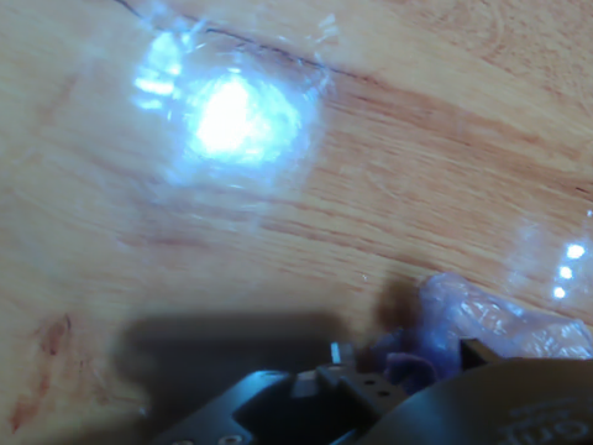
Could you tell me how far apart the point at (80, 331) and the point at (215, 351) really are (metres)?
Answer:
Roughly 0.057 m.
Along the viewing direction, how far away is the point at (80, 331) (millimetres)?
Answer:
Roughly 238 mm.
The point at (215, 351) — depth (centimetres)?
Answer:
Roughly 24.7 cm.
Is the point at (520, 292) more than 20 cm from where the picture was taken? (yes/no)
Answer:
Yes.
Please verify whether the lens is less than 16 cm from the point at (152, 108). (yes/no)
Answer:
No.
